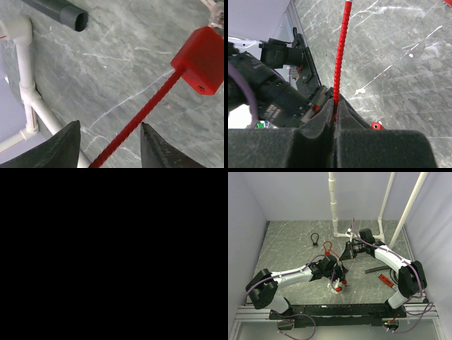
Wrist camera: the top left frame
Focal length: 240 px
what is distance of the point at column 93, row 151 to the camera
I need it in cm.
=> 45.8 cm
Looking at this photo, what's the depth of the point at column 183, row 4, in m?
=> 0.184 m
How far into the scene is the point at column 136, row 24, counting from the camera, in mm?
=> 232 mm
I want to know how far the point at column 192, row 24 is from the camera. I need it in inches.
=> 7.3 in
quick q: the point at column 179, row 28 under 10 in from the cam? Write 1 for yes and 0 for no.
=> 1
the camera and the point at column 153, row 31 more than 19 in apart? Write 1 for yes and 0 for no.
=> 0
